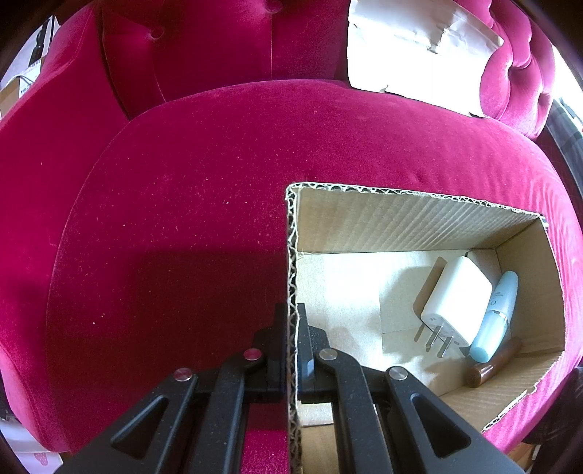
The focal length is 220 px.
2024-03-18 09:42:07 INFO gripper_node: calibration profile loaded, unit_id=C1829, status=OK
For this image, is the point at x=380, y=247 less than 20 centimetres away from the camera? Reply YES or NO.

YES.

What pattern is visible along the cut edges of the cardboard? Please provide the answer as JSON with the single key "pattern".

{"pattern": "wavy corrugation"}

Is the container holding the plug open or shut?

Open

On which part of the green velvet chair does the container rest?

The chair is red, not green; the container rests on its seat.

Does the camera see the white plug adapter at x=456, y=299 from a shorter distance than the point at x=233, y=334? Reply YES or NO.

YES.

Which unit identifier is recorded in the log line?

C1829

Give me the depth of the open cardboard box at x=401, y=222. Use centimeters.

13 centimetres.

